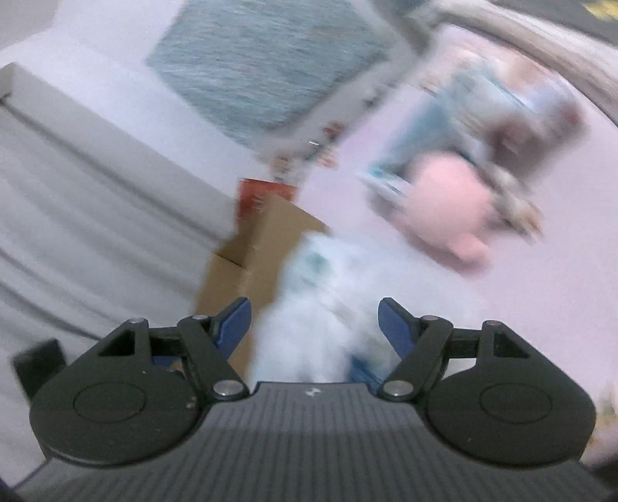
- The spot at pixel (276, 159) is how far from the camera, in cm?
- Close to 221 cm.
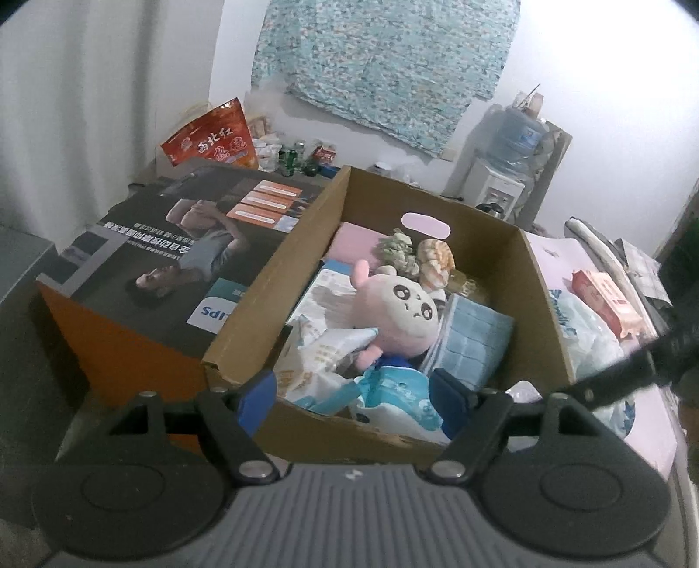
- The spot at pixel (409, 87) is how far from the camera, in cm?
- Close to 158 cm.
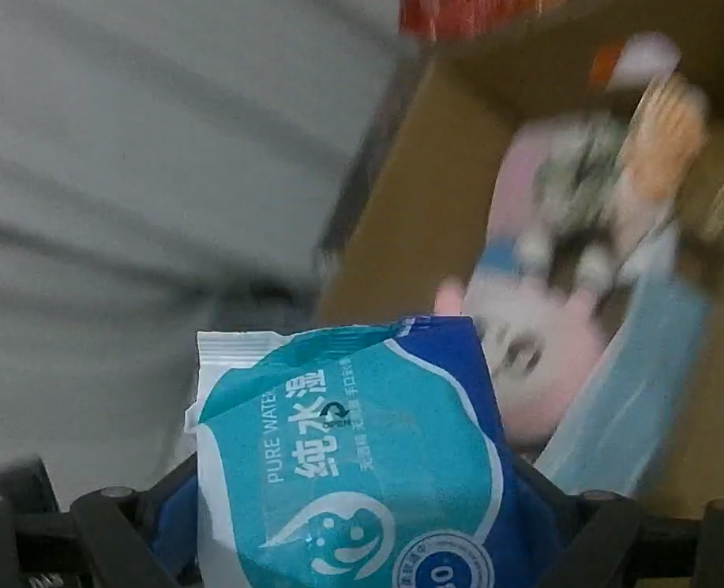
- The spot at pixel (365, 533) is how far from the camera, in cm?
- Close to 10 cm.
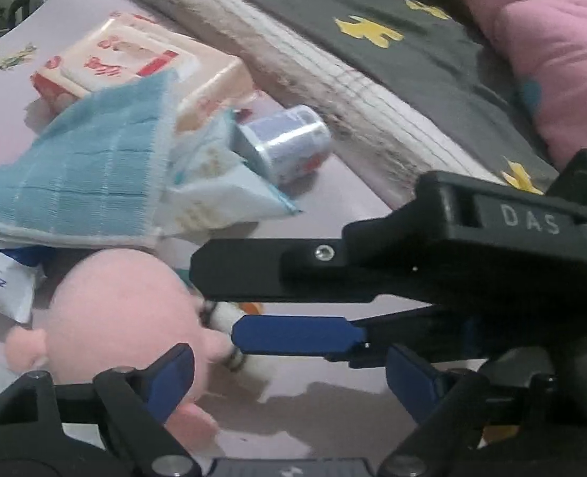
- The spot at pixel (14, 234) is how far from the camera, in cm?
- Close to 19 cm.
